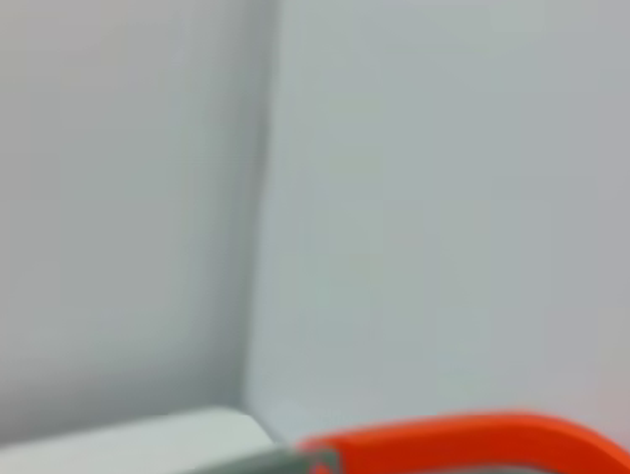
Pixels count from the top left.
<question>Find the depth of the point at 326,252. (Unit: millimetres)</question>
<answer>655 mm</answer>
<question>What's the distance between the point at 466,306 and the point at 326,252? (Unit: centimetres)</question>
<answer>13.8 cm</answer>
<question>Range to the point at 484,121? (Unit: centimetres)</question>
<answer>51.1 cm</answer>
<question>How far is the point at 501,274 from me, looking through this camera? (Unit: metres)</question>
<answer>0.513 m</answer>
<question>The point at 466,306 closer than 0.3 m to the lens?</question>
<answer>No</answer>
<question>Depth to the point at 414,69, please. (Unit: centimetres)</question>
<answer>55.7 cm</answer>
